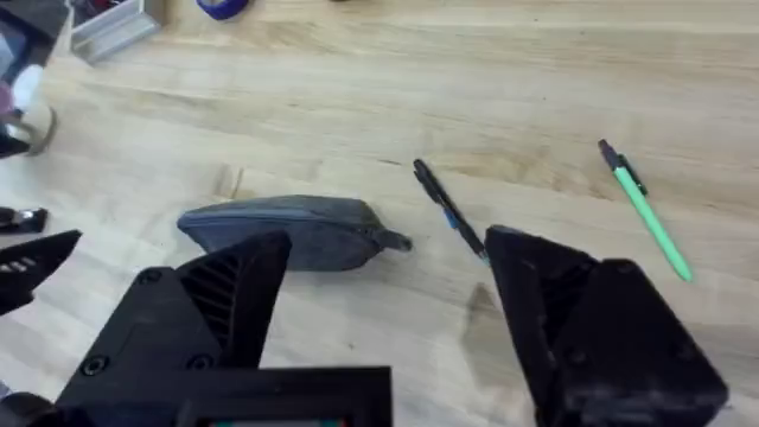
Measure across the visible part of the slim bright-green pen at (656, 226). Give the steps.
Physical size ≈ 14.5 cm
Edges: (603, 140), (690, 280)
Apparent size = sqrt((690 - 603)^2 + (280 - 140)^2) = 165 px
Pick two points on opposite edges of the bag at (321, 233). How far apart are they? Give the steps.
Physical size ≈ 24.3 cm
Edges: (185, 233), (396, 233)
Apparent size = 396 - 185 = 211 px
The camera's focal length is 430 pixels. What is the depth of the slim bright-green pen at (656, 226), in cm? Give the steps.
Depth = focal length * physical size / apparent size = 430 * 14.5 / 165 = 37.8 cm
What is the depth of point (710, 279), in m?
0.365
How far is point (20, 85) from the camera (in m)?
0.878
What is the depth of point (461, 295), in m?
0.439
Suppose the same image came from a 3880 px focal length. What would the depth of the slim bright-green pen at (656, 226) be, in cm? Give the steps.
Depth = focal length * physical size / apparent size = 3880 * 14.5 / 165 = 341.0 cm
